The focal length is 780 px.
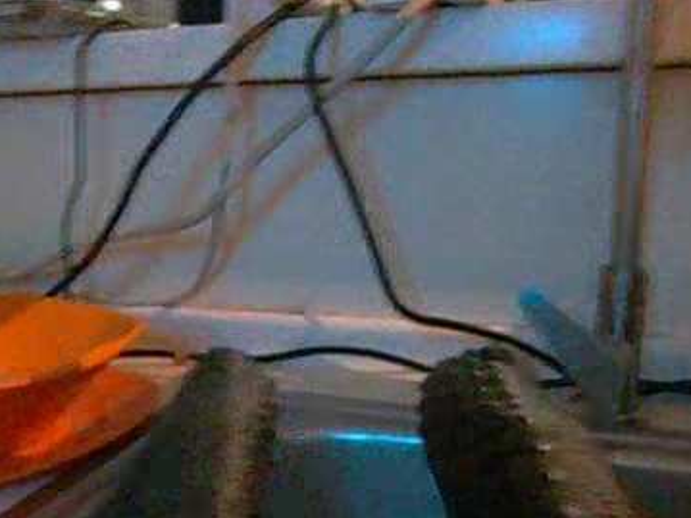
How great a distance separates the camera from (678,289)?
475 mm

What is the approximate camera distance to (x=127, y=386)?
18.28 inches

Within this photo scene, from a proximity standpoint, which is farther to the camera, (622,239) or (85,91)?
(85,91)

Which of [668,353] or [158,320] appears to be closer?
[668,353]

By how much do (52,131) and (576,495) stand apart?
0.572 m

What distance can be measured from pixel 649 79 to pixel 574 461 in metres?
0.379

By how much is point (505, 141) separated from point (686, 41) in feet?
0.366

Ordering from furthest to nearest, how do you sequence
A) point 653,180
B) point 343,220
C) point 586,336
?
point 343,220, point 653,180, point 586,336

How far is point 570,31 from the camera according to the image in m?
0.448

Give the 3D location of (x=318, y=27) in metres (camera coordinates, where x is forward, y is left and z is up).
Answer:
(0.488, 0.017, 0.142)

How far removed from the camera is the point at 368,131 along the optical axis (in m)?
0.516

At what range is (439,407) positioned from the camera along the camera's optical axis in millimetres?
96

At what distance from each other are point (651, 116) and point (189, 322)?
0.340 m

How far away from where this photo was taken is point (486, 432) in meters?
0.083

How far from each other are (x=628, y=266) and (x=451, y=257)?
118 millimetres

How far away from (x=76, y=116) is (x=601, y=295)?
1.264 ft

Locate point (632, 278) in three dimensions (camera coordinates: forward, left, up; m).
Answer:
(0.429, -0.157, -0.011)

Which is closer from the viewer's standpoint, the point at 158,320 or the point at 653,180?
the point at 653,180

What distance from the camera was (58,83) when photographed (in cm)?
55.2

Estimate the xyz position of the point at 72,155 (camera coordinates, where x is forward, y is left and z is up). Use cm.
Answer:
(57.3, 20.5, 7.8)

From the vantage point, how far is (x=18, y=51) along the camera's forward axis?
557 millimetres

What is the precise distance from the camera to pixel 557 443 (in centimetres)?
7.6

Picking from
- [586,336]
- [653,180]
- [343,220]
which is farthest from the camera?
[343,220]
